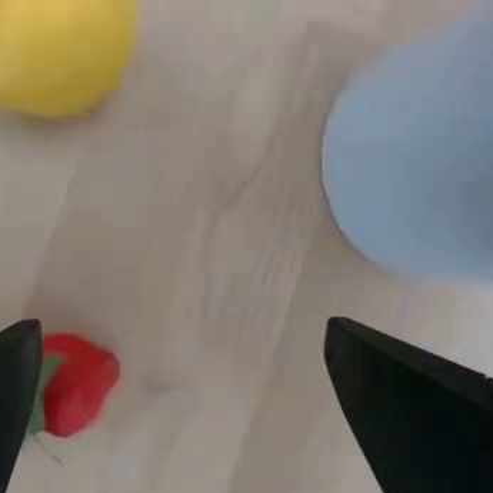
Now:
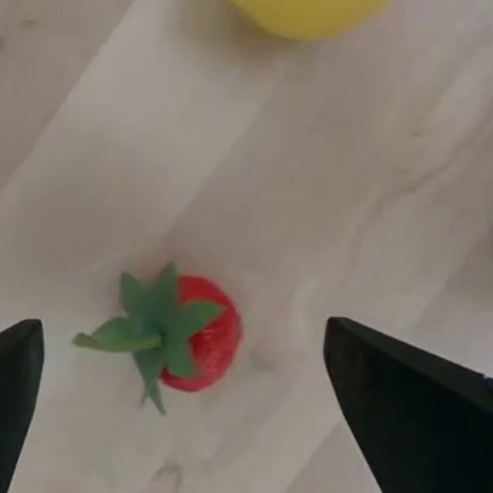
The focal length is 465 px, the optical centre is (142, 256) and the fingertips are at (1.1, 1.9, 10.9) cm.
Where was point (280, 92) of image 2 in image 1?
[89, 151]
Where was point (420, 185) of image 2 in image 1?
[244, 188]
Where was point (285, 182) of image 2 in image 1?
[119, 224]
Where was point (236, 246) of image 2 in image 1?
[93, 293]
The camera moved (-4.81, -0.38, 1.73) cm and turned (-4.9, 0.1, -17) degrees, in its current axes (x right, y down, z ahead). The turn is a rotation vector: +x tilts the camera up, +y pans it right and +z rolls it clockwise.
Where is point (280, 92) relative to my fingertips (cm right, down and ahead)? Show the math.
In image 1: (89, 151)
Lens distortion: small
Corrected for the turn = (89, 151) rotated by (4.9, -0.1, 17) degrees = (127, 97)
Parallax in x = 127 - 280 = -153 px
Pixels from centre = 127 - 142 = -15 px
Depth = (focal length * move right - pixels from centre * move ahead) / parallax = (465 * (-4.81) - (-15) * 1.73) / (-153) = (-2236.65 - (-25.95)) / (-153) = -2210.7 / (-153) = 14.4 cm
Right of the camera = (x - centre x) * depth / focal length = (280 - 142) * 14.4 / 465 = 4.3 cm
Down from the camera = (y - centre y) * depth / focal length = (92 - 256) * 14.4 / 465 = -5.1 cm
Offset = (right, down, depth) - fingertips = (4.3, -5.1, 14.4) - (1.1, 1.9, 10.9) = (3.2, -7.0, 3.5) cm
If I closed now, would that point be between the fingertips? no
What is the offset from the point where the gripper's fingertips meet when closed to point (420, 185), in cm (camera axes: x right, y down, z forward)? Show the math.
In image 1: (244, 188)
Lens distortion: small
Corrected for the turn = (244, 188) rotated by (4.9, -0.1, 17) degrees = (266, 181)
Parallax in x = 266 - 420 = -154 px
Pixels from centre = 266 - 142 = 124 px
Depth = (focal length * move right - pixels from centre * move ahead) / parallax = (465 * (-4.81) - 124 * 1.73) / (-154) = (-2236.65 - 214.52) / (-154) = -2451.17 / (-154) = 15.9 cm
Right of the camera = (x - centre x) * depth / focal length = (420 - 142) * 15.9 / 465 = 9.5 cm
Down from the camera = (y - centre y) * depth / focal length = (185 - 256) * 15.9 / 465 = -2.4 cm
Offset = (right, down, depth) - fingertips = (9.5, -2.4, 15.9) - (1.1, 1.9, 10.9) = (8.4, -4.3, 5.0) cm
If I closed now, would that point be between the fingertips? no
